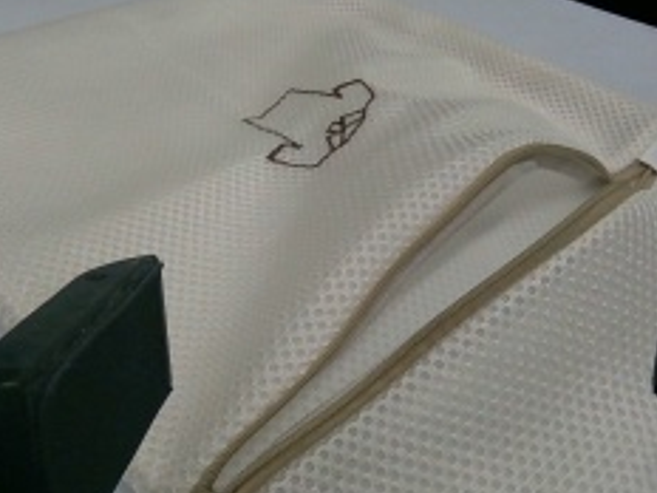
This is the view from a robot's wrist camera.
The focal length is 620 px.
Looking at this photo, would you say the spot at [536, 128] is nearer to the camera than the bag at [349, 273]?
No.

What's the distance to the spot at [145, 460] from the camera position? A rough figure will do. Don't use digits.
One hundred seventy millimetres.

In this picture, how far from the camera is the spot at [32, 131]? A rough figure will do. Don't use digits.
Two hundred ninety-one millimetres.

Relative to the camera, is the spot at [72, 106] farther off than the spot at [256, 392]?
Yes.

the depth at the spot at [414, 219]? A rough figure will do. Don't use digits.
Two hundred twelve millimetres.

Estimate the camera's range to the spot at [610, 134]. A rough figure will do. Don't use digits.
Three hundred twelve millimetres.

